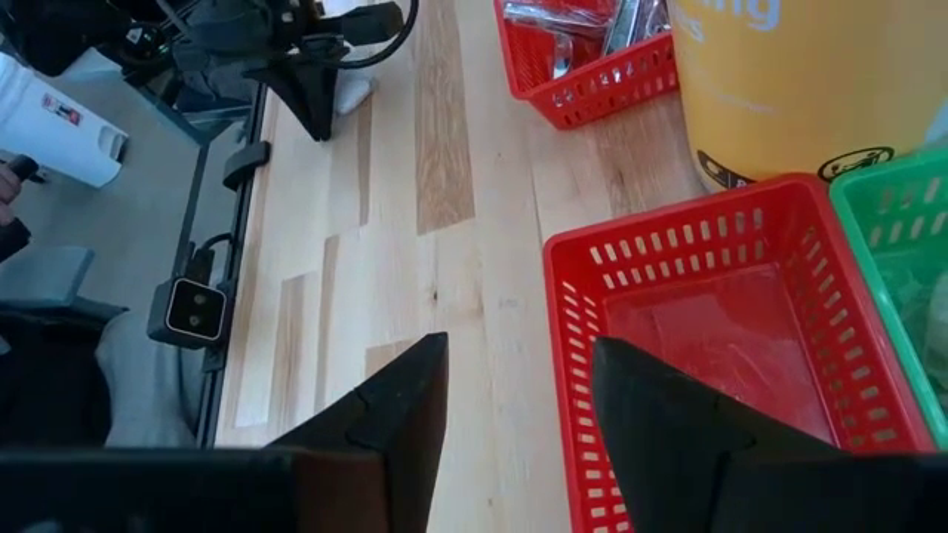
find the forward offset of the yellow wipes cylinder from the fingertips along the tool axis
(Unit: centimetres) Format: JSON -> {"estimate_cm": 5.7}
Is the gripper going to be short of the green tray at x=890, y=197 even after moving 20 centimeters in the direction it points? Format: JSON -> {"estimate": false}
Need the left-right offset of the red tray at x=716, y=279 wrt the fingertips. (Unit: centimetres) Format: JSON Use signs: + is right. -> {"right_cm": 11.0}
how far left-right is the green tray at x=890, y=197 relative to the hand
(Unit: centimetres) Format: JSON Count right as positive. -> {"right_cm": 15.1}
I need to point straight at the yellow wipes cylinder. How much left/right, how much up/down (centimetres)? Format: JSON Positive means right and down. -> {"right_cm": 9.0, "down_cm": -6.0}
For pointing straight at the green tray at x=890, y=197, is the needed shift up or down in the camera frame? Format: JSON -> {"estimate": "up"}
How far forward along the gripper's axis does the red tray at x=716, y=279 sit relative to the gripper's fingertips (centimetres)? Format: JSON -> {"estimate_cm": 12.7}
